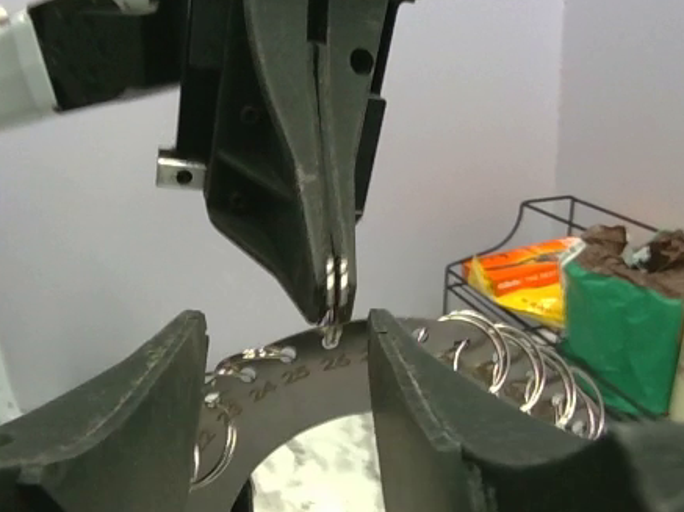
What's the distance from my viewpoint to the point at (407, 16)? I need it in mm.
818
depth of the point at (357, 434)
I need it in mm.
779
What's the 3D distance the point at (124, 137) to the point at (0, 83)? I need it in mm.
421
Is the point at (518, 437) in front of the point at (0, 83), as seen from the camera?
Yes.
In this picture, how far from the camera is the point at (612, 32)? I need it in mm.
810
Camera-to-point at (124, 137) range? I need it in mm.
754
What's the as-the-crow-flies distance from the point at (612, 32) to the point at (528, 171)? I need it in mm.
227
